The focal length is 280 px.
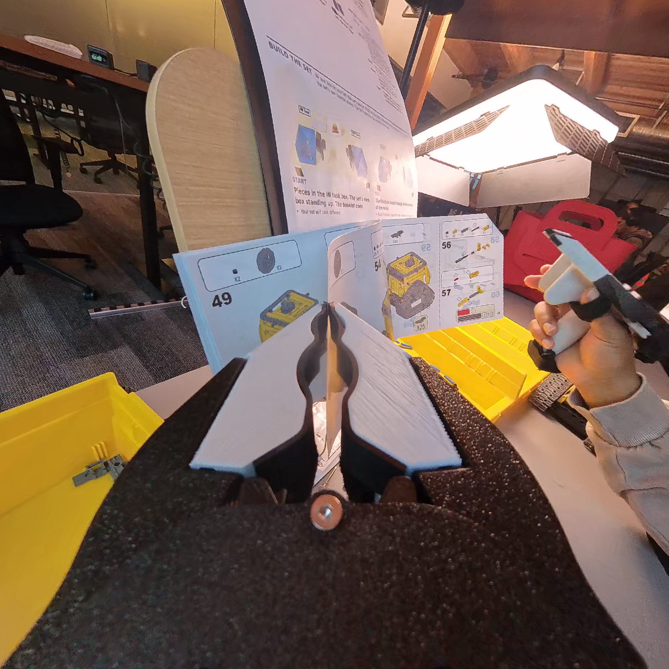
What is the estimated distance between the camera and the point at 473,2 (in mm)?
3020

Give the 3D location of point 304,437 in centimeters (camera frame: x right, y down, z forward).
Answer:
(-0.8, 2.6, 7.0)

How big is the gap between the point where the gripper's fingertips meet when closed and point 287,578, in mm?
121

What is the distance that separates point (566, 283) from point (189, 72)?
1.272ft

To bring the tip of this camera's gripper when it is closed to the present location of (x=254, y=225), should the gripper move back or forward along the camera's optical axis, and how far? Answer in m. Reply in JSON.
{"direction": "forward", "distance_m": 0.030}

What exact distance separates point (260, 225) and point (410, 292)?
136mm

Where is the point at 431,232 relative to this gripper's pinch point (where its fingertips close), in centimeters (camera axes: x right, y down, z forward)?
(11.2, -10.3, 17.1)

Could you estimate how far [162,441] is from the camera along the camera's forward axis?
69mm

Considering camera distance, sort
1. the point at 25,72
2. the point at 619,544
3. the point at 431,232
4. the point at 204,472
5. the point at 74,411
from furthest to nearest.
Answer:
the point at 25,72, the point at 619,544, the point at 431,232, the point at 74,411, the point at 204,472

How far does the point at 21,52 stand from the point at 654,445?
1.67 m

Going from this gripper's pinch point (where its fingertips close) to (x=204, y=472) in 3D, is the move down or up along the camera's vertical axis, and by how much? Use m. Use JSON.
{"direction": "down", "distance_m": 0.045}

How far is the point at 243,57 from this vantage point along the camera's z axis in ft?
0.54

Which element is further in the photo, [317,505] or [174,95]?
[174,95]

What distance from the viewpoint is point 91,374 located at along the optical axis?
116.5cm

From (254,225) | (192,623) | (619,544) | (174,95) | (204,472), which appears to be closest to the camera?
(192,623)

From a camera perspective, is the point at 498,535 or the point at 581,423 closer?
the point at 498,535

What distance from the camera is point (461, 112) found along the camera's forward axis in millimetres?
448

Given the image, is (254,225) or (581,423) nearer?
(254,225)

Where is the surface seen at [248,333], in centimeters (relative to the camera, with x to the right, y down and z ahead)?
(-5.5, -0.1, 18.1)

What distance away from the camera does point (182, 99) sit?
140mm

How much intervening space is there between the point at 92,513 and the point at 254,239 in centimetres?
29.6

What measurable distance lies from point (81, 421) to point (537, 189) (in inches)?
30.77

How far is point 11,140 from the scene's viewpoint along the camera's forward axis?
1.34m

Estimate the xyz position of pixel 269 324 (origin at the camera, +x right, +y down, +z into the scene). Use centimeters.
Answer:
(-4.4, -0.7, 19.1)

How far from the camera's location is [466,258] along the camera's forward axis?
0.26 m

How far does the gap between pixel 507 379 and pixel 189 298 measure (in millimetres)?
538

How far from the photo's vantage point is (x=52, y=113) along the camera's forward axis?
2.30 metres
